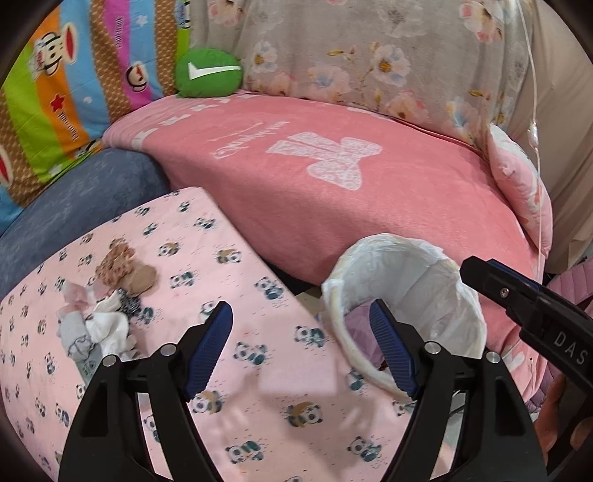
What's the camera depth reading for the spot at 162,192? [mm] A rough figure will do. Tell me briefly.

633 mm, roughly.

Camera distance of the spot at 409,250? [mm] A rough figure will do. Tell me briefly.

Approximately 341 mm.

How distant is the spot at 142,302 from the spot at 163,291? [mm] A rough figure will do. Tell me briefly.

Roughly 35 mm in a straight line.

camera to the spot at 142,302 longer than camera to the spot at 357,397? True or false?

true

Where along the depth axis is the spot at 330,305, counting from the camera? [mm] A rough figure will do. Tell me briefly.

259 mm, roughly.

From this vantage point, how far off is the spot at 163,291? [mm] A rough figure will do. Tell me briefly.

Roughly 257 mm.

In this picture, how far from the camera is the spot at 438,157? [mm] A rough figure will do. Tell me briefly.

It's about 562 mm away.

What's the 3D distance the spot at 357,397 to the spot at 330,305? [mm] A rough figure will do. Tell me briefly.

Best guess: 113 mm.

